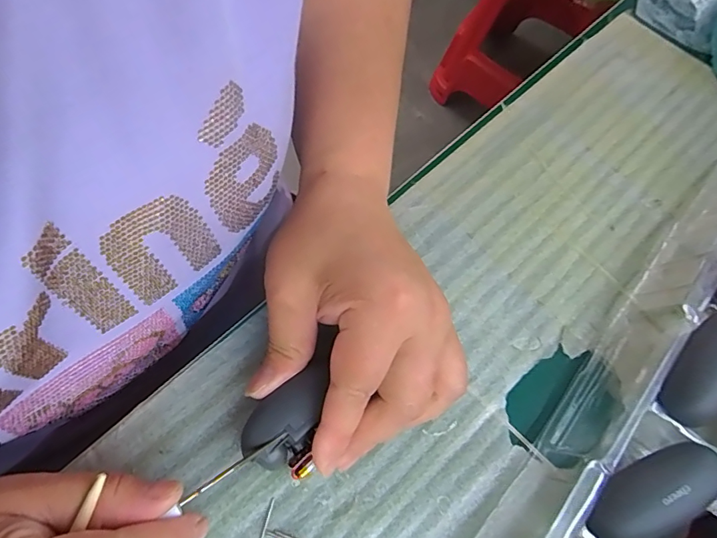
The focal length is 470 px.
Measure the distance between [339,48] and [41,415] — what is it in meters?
0.238

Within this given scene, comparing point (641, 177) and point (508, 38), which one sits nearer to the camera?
point (641, 177)

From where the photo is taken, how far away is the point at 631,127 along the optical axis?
356 millimetres

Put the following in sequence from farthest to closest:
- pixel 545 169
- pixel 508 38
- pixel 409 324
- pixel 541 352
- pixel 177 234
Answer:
pixel 508 38 > pixel 545 169 > pixel 541 352 > pixel 409 324 > pixel 177 234

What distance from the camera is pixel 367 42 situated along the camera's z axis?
10.85 inches

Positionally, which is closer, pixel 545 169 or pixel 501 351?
pixel 501 351

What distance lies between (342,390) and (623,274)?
199 millimetres

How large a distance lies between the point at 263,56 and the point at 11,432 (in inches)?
7.69

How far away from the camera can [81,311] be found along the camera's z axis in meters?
0.180

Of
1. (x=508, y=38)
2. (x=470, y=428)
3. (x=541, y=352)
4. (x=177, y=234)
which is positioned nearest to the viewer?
(x=177, y=234)

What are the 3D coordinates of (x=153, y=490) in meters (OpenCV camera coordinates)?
(-0.086, 0.093, 0.187)

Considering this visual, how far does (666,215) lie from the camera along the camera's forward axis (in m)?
0.330

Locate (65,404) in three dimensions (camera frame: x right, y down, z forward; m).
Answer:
(-0.135, 0.062, 0.200)

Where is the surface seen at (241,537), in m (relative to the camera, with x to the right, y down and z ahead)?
(-0.056, 0.128, 0.217)

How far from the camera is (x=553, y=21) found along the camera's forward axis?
4.356ft

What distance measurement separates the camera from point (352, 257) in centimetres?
21.0

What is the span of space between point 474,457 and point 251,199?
16.9cm

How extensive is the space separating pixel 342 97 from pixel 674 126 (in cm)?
25.4

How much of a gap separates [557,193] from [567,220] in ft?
0.069

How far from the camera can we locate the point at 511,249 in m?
0.306

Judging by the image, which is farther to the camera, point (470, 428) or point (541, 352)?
point (541, 352)

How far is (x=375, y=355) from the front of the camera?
20.2 centimetres

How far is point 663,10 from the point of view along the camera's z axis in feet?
1.338
